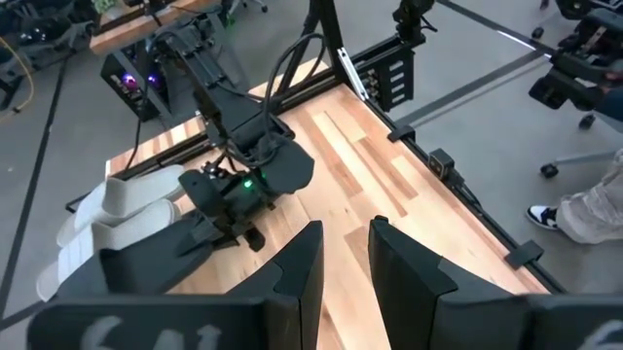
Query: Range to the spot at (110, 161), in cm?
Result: 98.6 centimetres
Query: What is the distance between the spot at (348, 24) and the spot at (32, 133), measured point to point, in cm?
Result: 328.6 centimetres
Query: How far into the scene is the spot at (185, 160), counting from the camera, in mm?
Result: 894 millimetres
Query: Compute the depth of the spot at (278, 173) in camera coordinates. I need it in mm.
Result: 373 millimetres
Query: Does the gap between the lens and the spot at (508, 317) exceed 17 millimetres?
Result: Yes
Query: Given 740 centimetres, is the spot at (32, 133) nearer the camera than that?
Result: Yes
